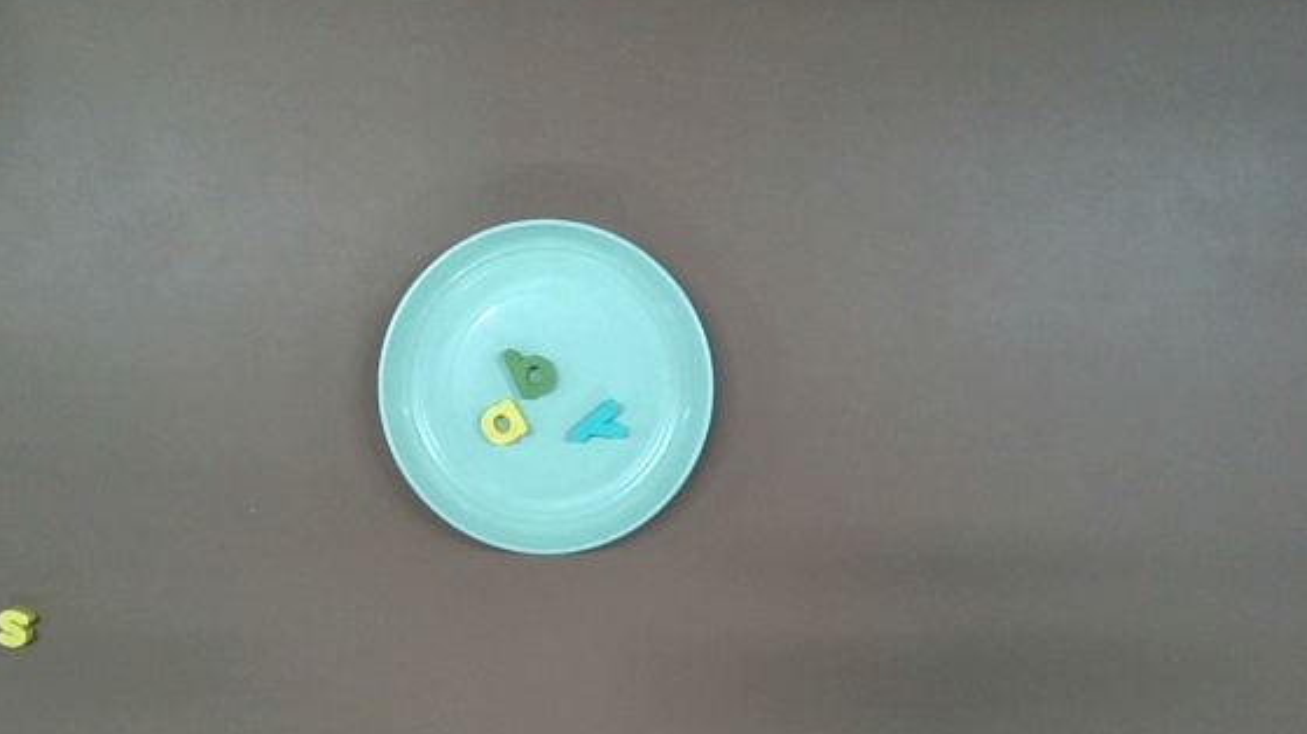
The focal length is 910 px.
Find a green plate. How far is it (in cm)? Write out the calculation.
Position in the image: (562, 293)
Opposite edges: (379, 386), (711, 386)
Apparent size = 711 - 379 = 332 px
True size ~ 19.8 cm
Depth = focal length * true size / apparent size = 910 * 19.8 / 332 = 54.3 cm
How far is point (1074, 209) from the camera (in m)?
0.553
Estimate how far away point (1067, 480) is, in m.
0.576
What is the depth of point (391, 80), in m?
0.537
